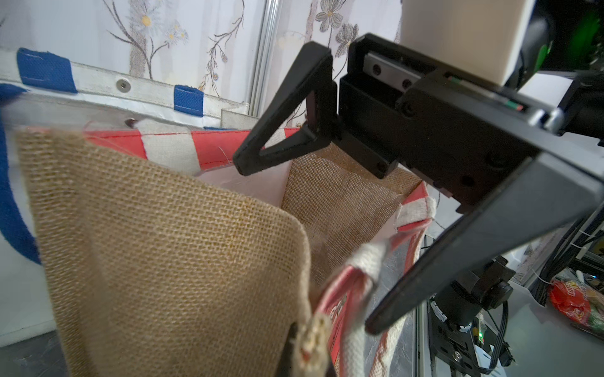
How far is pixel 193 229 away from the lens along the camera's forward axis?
0.091m

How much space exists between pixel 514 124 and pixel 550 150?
0.043ft

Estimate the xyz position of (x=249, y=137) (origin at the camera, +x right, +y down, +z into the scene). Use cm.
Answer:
(-3.4, -2.7, 12.3)

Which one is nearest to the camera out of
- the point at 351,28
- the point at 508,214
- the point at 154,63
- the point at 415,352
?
the point at 508,214

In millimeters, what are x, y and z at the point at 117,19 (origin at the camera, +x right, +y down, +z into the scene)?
(-369, -304, 409)

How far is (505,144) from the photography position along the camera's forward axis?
7.9 centimetres

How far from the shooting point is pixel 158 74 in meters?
0.486

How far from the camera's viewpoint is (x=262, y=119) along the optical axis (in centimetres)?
12.0

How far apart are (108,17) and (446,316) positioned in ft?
2.649

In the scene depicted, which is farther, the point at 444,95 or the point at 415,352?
the point at 415,352

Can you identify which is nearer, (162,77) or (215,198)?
(215,198)

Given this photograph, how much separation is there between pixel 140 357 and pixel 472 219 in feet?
0.495

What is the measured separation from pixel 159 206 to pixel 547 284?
783 mm

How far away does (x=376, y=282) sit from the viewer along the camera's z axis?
0.301 feet

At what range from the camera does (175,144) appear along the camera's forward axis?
152 mm

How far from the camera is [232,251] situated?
3.82 inches

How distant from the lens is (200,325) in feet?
0.331

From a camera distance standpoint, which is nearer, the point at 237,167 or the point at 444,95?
the point at 444,95

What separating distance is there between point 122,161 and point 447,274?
0.126 metres

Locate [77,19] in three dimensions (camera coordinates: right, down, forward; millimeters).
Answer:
(-415, -282, 381)

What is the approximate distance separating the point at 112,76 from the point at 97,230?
24.9 cm

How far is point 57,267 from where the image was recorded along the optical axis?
9.8cm

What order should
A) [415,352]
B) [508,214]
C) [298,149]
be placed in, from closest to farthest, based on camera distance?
1. [508,214]
2. [298,149]
3. [415,352]
